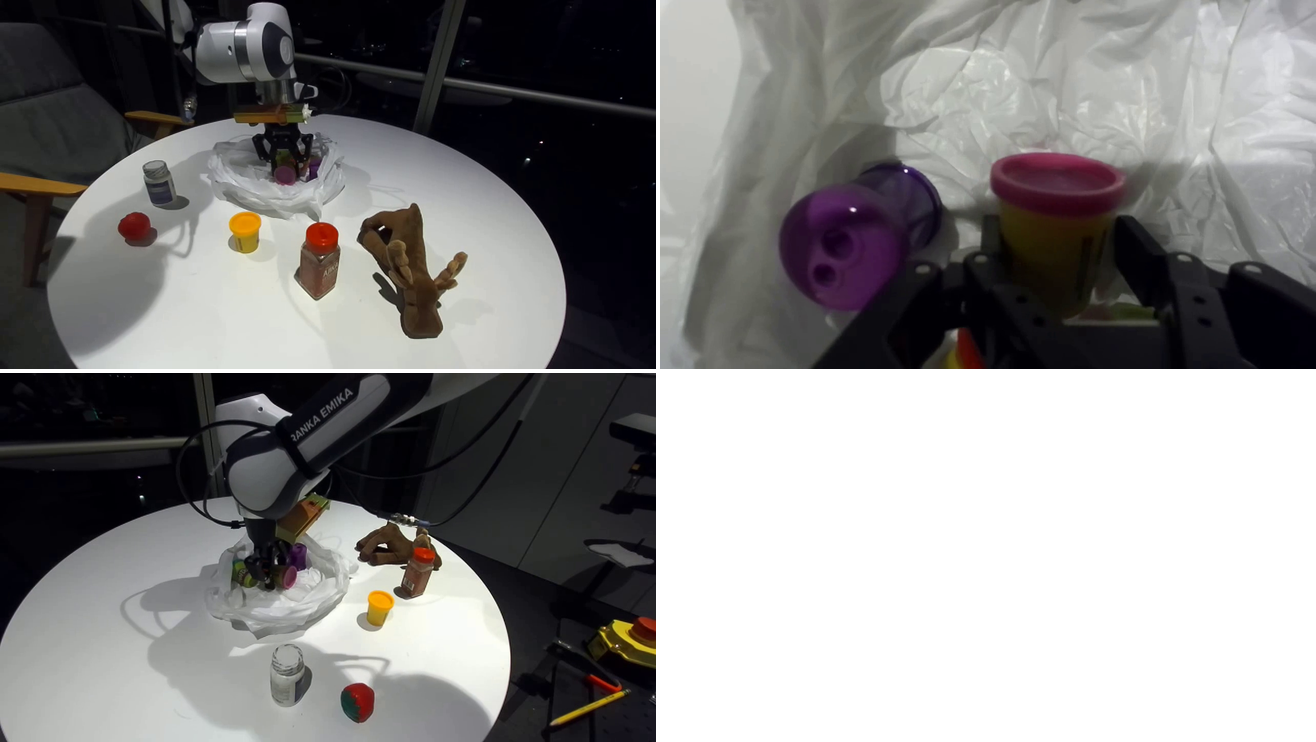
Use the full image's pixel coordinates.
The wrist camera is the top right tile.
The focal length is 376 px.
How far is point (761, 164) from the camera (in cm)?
11.2
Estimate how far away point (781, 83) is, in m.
0.11
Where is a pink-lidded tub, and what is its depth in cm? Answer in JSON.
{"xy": [1057, 225], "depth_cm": 13.4}
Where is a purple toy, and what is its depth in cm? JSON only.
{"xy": [864, 233], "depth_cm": 12.5}
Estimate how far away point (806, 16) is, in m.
0.12
